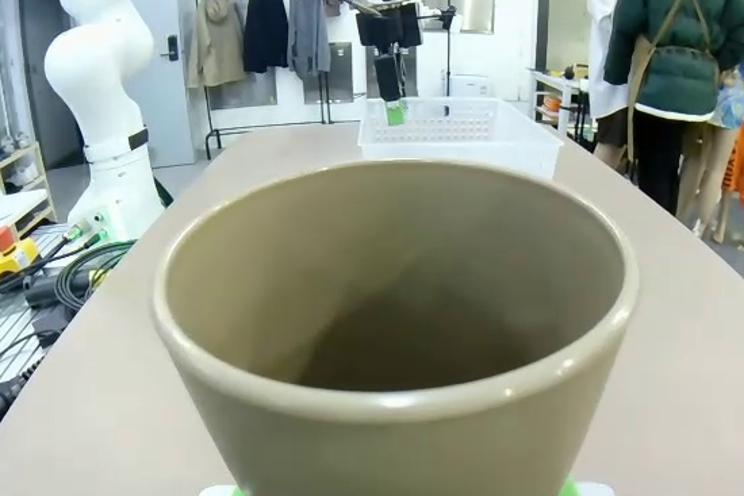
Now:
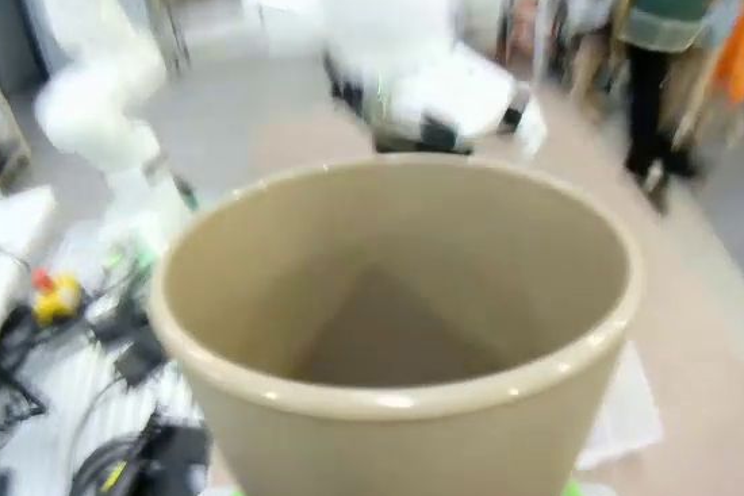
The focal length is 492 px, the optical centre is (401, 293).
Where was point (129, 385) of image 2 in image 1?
[42, 342]
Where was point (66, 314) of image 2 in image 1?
[15, 273]
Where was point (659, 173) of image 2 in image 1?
hidden
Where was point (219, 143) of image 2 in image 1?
hidden
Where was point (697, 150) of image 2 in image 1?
hidden
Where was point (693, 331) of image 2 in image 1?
[707, 268]
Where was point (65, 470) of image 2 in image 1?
out of view
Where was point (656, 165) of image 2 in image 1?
hidden
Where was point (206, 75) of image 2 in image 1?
hidden
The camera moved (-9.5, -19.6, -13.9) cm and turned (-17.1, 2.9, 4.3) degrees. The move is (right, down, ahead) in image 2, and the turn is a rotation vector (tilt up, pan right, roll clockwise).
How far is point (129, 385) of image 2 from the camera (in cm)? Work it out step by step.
Match in image 1: (42, 342)
Lens distortion: too large to triangulate
Depth by eye ≈ 65.5 cm
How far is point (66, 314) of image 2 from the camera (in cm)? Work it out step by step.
Match in image 1: (15, 273)
Lens distortion: too large to triangulate
Depth by eye ≈ 70.5 cm
